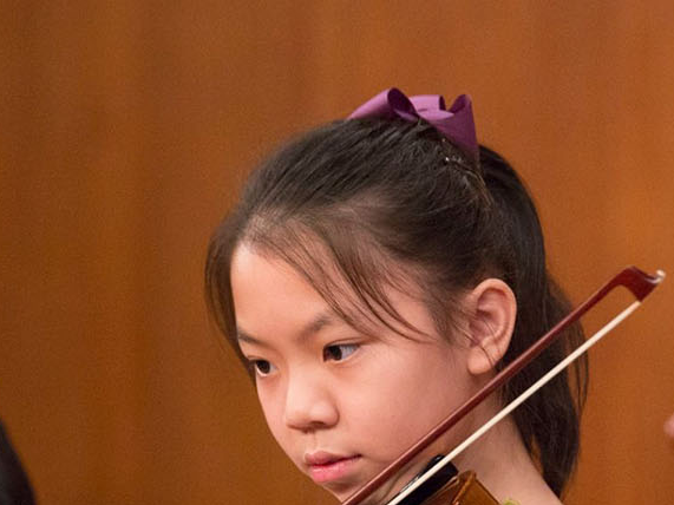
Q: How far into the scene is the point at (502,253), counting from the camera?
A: Somewhere near 155 cm.
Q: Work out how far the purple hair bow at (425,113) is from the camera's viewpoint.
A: That's 156 cm.
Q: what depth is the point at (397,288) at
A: It's about 151 cm away.
